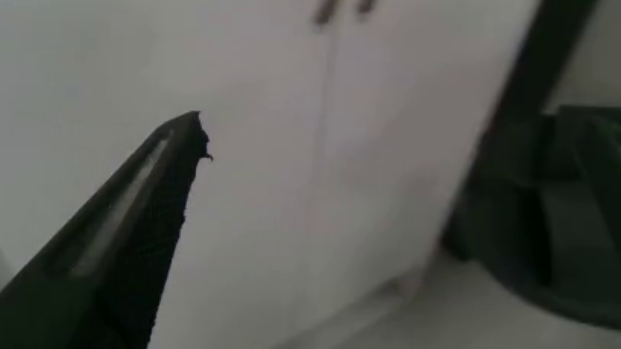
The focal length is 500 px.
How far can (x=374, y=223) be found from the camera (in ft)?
1.43

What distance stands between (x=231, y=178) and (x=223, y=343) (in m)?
0.17

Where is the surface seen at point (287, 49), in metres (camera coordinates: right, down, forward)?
(-0.013, -0.070, 0.275)

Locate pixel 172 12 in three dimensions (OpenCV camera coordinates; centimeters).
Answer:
(-6.3, -7.4, 22.5)

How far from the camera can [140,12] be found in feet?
0.71

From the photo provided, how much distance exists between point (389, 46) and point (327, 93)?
5.7 cm

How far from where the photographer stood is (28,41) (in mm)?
196

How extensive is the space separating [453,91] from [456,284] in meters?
0.44

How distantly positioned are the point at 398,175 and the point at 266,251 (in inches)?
5.12

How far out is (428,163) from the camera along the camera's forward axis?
0.44 m

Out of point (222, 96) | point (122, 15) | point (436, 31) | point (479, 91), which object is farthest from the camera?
point (479, 91)

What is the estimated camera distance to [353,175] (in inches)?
14.83

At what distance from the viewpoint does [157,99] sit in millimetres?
243

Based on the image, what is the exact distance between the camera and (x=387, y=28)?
31.7cm

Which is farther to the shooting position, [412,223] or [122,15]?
[412,223]

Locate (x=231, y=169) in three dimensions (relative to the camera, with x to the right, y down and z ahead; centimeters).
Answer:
(-4.7, -0.4, 29.9)

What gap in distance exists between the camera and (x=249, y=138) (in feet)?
0.97

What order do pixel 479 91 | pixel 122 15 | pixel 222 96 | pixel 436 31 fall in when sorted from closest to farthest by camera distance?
1. pixel 122 15
2. pixel 222 96
3. pixel 436 31
4. pixel 479 91

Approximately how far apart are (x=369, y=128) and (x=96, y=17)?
0.665 ft

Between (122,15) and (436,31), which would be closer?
(122,15)

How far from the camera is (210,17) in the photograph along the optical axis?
0.24 meters

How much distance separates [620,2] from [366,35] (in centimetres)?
51.7

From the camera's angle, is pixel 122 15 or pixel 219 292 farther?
pixel 219 292
